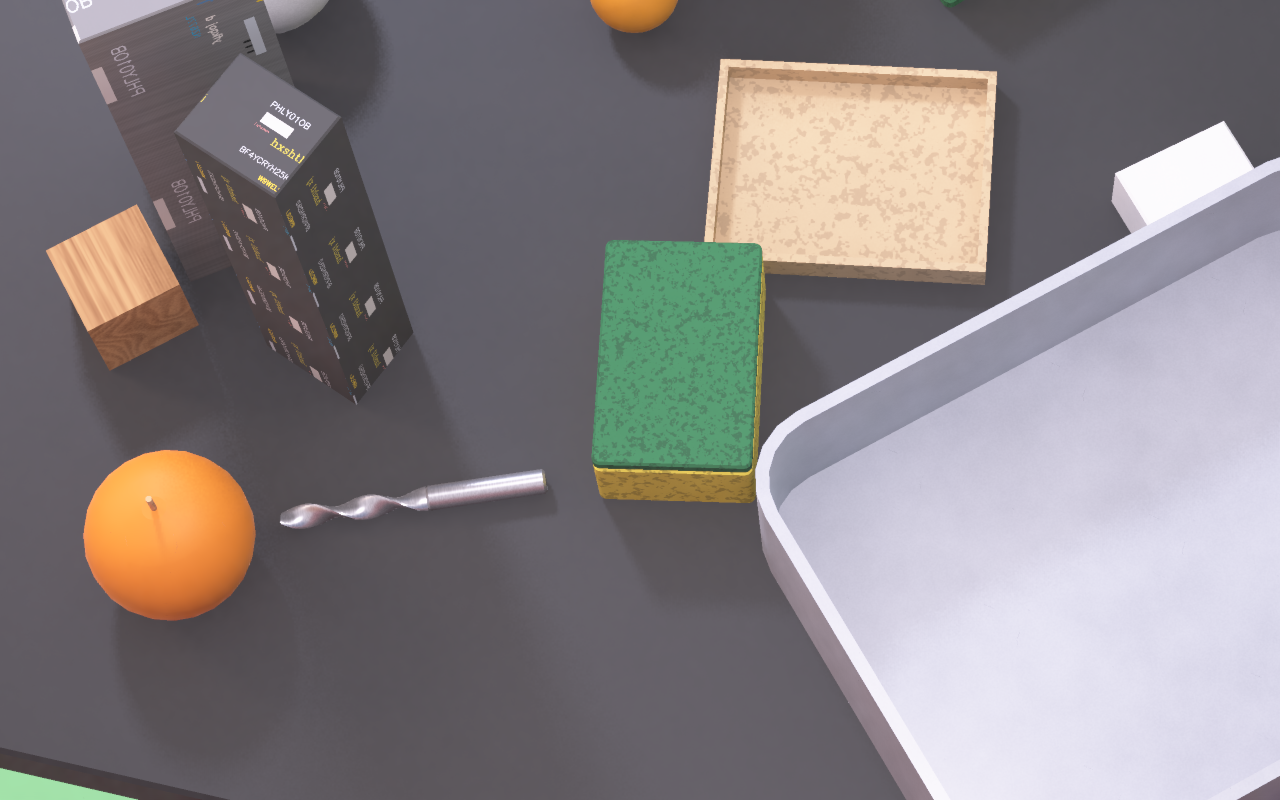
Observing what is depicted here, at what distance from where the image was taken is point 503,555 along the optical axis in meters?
1.359

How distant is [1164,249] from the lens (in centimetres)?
134.1

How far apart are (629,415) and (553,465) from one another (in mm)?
53

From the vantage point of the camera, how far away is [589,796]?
1319 millimetres

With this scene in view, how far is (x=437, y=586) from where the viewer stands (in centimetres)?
135.6

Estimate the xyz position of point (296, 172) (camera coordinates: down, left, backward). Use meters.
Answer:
(-0.081, 0.122, -1.211)

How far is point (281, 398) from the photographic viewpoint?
139.2cm

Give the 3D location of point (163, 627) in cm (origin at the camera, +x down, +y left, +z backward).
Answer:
(9.0, 18.9, -135.8)

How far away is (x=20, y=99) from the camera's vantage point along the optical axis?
145.3cm

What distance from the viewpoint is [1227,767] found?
1.303 m

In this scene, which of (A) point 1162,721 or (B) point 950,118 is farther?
(B) point 950,118

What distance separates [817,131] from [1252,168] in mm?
179

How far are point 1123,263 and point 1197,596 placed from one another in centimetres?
13.3

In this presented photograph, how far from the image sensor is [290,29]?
1433 millimetres

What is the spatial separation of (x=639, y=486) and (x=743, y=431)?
0.050m

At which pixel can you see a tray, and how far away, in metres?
[854, 169], 1.409 metres
